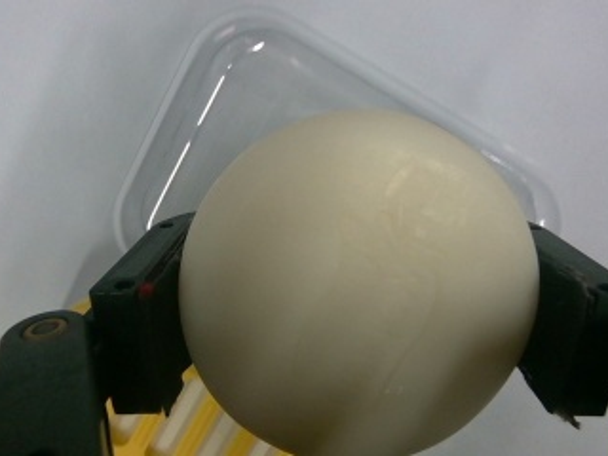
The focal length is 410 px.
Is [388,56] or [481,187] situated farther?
[388,56]

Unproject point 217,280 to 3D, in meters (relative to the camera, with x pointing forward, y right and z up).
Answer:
(0.074, -0.016, -0.009)

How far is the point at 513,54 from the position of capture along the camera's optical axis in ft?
0.458

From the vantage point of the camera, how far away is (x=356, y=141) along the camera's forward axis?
0.070m

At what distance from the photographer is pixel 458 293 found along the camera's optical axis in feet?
0.230

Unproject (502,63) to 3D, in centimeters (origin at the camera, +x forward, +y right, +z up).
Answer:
(14.0, 6.8, 5.6)

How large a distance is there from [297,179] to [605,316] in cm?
5.6

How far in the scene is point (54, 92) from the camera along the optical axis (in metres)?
0.152

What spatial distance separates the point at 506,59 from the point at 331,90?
0.199 ft

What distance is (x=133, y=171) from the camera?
0.506ft

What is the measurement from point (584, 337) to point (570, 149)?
0.101 m

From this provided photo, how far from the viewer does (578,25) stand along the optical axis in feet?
0.449

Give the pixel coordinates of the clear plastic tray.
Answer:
(190,143)

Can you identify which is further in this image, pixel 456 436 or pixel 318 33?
pixel 456 436

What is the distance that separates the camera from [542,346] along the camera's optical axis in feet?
0.253

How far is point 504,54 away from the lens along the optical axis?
0.459 ft

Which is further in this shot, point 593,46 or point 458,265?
point 593,46

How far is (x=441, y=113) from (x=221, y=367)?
0.373 feet
